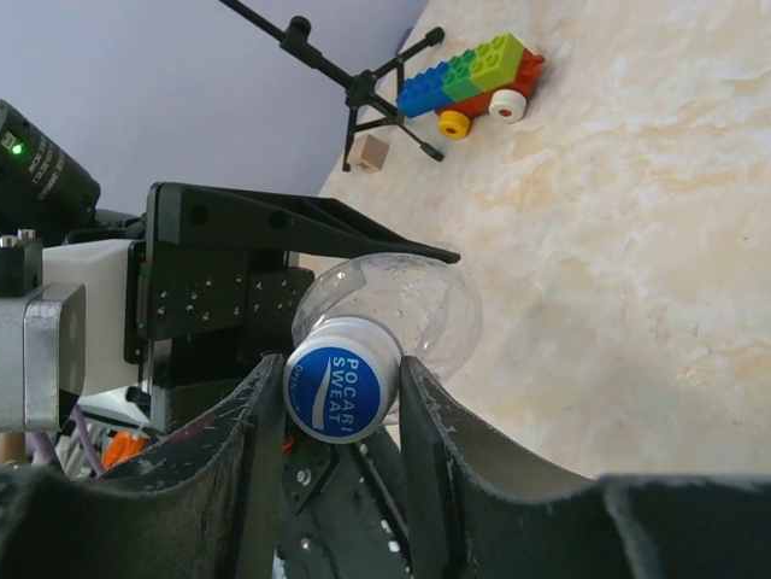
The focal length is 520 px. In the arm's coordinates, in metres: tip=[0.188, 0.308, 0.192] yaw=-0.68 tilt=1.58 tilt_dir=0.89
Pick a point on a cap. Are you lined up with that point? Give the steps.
Cap: pixel (346, 358)
Going straight down, the gripper lands at: (657, 501)
Offset right in the image ≈ 0.013 m, ignoring height (the point only appears left of the landing spot because of the viewpoint)
Offset up in the image ≈ -0.008 m, ignoring height (the point only appears above the landing spot because of the viewpoint)
Image right, in the arm's axes = (cos(yaw), sin(yaw)) = (cos(-0.68), sin(-0.68)) = (0.778, -0.629)
Image up, in the arm's axes = (-sin(yaw), cos(yaw)) = (0.629, 0.778)
Move = offset right × image right + offset up × image up = 0.013 × (0.778, -0.629) + (-0.008) × (0.629, 0.778) = (0.005, -0.014) m
Target = tip + move = (0.188, 0.308) + (0.005, -0.014) = (0.193, 0.294) m
Distance to move = √(0.005² + (-0.014)²) = 0.015 m
Lined up (within 0.02 m)? 0.015 < 0.02, so yes
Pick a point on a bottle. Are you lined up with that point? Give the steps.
Bottle: pixel (389, 306)
Going straight down, the gripper lands at: (657, 501)
Offset right in the image ≈ -0.006 m
Offset up in the image ≈ 0.038 m
Image right, in the arm's axes = (cos(yaw), sin(yaw)) = (cos(-0.68), sin(-0.68)) = (0.778, -0.629)
Image up, in the arm's axes = (-sin(yaw), cos(yaw)) = (0.629, 0.778)
Move = offset right × image right + offset up × image up = -0.006 × (0.778, -0.629) + 0.038 × (0.629, 0.778) = (0.019, 0.033) m
Target = tip + move = (0.188, 0.308) + (0.019, 0.033) = (0.207, 0.341) m
Distance to move = √(0.019² + 0.033²) = 0.038 m
Lined up (within 0.02 m)? 0.038 ≥ 0.02, so no
